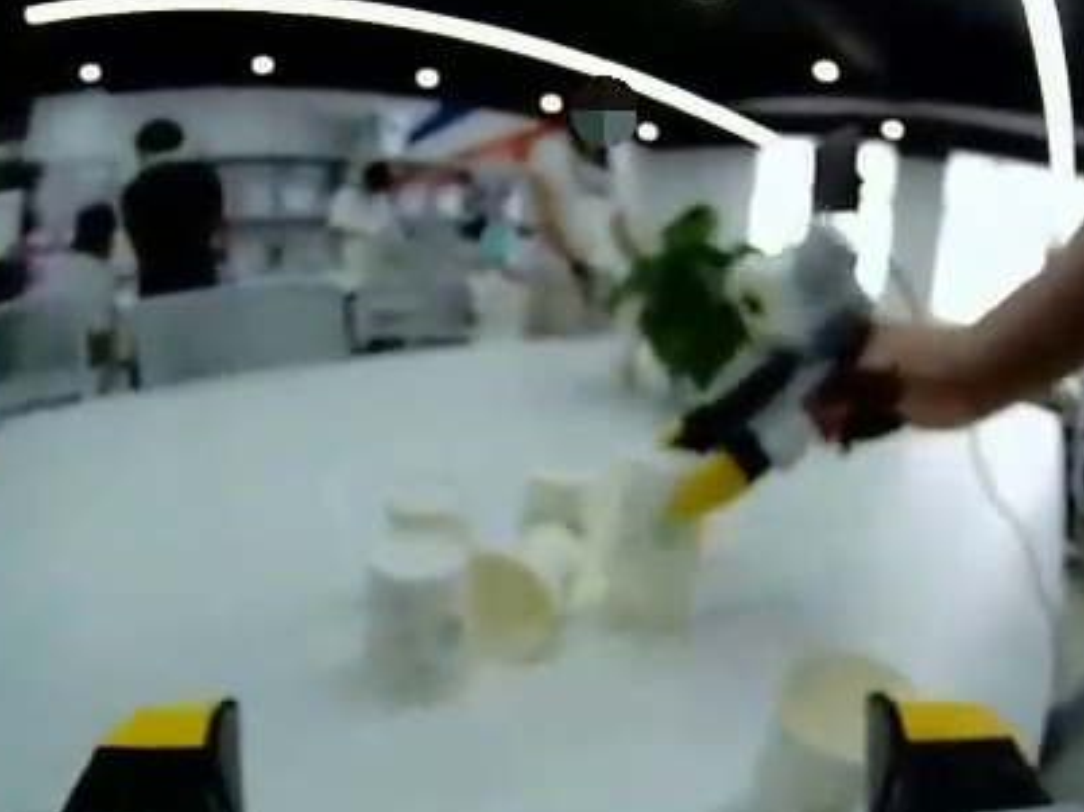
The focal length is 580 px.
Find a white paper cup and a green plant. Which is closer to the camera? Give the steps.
White paper cup: pixel (416, 575), depth ≈ 27.9 cm
Green plant: pixel (691, 327), depth ≈ 79.5 cm
Compare the depths: 27.9 < 79.5
Answer: white paper cup
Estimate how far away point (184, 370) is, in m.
0.94
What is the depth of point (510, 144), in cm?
497.0
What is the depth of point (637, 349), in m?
0.95
